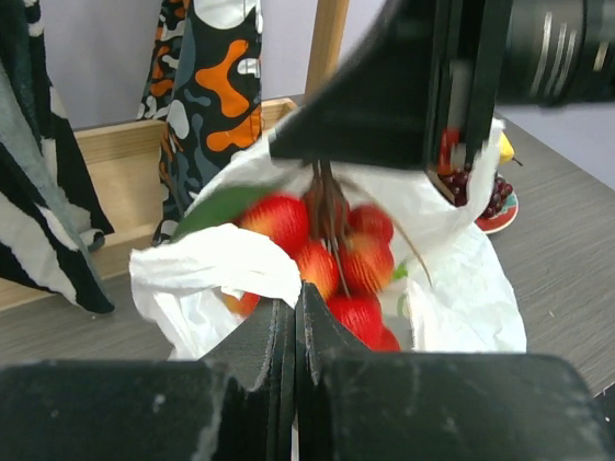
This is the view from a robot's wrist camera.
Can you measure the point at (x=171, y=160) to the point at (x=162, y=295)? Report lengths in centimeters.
about 25.3 cm
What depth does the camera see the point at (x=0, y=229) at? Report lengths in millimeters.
about 344 mm
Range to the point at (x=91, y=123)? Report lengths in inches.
about 27.6 in
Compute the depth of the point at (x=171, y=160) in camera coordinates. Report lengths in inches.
about 14.6 in
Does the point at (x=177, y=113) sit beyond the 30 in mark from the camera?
no
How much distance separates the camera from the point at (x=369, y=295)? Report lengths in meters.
about 0.251 m
